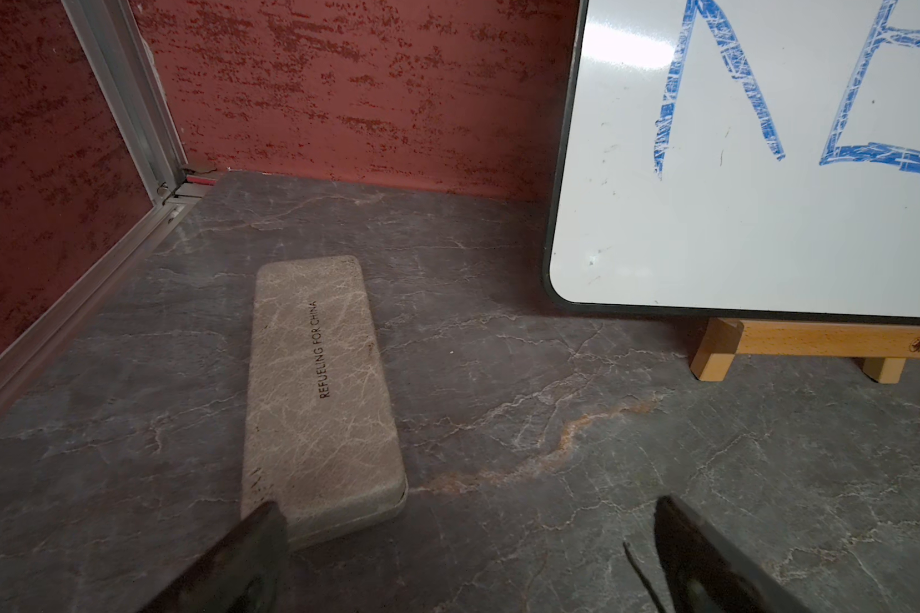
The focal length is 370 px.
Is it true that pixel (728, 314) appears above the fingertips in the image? Yes.
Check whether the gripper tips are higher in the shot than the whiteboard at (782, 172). No.
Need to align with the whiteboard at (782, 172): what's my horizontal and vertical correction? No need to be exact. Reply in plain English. Needs 0.19 m right and 0.05 m up to point at the whiteboard at (782, 172).
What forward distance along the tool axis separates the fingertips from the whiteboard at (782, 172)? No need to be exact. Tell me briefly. Approximately 0.17 m.
